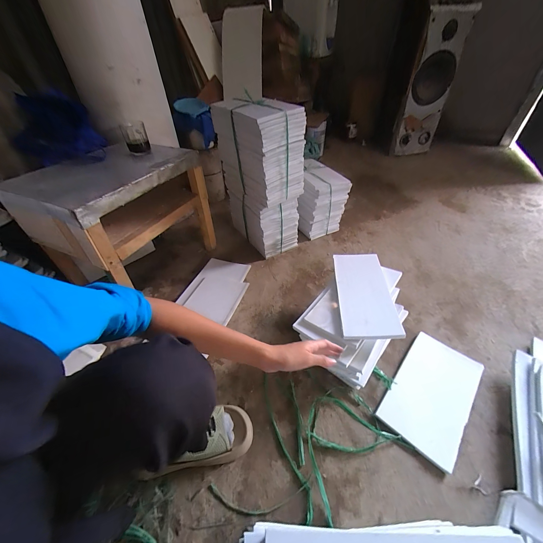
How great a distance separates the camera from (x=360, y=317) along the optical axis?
1.828ft

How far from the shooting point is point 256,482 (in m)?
0.47

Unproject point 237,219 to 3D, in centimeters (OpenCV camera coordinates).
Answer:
(-14.2, -21.6, 101.5)

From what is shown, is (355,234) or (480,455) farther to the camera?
(355,234)

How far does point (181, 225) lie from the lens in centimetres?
113.4

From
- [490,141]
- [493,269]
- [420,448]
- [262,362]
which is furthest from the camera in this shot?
[490,141]

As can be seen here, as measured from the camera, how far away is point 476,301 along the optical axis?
30.86 inches

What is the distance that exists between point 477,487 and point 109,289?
72.1cm

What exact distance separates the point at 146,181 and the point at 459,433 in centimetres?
93.4

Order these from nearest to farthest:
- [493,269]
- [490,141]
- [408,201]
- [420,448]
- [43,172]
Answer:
[420,448]
[43,172]
[493,269]
[408,201]
[490,141]

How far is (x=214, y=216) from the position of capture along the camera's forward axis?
119.4 cm

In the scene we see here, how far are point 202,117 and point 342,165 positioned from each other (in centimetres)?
92.7

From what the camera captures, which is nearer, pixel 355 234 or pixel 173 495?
pixel 173 495

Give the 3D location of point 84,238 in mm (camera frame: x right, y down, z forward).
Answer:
(-431, -77, 559)

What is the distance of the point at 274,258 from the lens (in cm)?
96.6

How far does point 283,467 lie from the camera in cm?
48.5

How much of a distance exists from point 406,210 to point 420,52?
3.236 feet

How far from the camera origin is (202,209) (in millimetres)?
857

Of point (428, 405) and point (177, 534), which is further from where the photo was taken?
point (428, 405)

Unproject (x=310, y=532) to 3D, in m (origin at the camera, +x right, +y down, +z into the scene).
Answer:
(0.046, 0.308, 0.287)

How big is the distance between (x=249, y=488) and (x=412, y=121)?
2.14 meters

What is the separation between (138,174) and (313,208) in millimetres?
599

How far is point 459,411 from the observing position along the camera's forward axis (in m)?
0.53
